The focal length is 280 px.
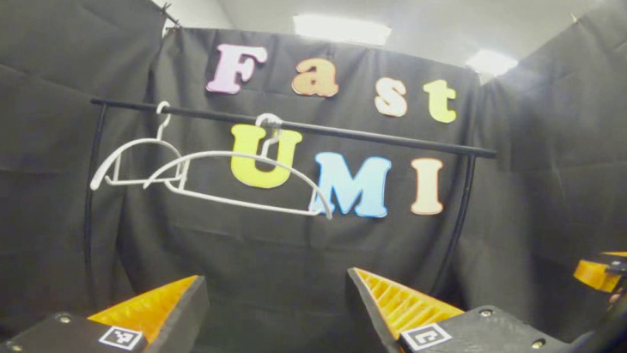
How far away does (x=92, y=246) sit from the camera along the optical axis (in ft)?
2.98

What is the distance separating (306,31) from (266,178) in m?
3.00

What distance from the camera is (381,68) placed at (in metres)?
1.39

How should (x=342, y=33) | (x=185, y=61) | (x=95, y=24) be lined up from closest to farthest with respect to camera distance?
(x=95, y=24) < (x=185, y=61) < (x=342, y=33)

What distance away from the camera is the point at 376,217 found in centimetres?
128.9

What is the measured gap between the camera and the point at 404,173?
1.33m

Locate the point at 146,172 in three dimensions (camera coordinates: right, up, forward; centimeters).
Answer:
(-81.1, -0.1, 116.5)

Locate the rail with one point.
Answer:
(296,128)

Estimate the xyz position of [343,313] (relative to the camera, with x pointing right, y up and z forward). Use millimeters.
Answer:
(176, -791, 1223)

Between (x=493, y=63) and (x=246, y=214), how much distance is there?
3.92m

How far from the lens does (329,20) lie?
9.658 feet

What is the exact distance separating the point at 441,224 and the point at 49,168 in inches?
71.92

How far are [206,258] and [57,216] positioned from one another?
28.24 inches

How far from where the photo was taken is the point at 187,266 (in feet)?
3.80

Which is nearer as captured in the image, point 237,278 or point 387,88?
point 237,278

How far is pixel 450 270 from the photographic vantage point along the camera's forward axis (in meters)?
1.17

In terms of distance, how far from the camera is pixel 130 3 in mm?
902

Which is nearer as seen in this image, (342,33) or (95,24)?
(95,24)
